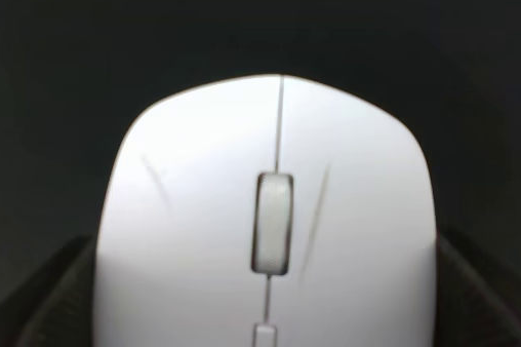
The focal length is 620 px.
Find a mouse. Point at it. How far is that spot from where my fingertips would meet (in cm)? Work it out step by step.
Where the fingertips would meet: at (258, 257), depth ≈ 12.0 cm
Mouse: at (269, 210), depth ≈ 11.2 cm
Forward = object depth − fingertip depth = 11.2 − 12.0 = -0.8 cm
Right of the fingertips ≈ 0.2 cm
Down from the fingertips ≈ -1.0 cm
Straight-line distance = √(forward² + right² + down²) = √((-0.8)² + 0.2² + (-1.0)²) = 1.3 cm
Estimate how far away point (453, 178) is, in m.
0.18
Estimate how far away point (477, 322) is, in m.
0.10
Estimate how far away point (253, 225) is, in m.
0.11
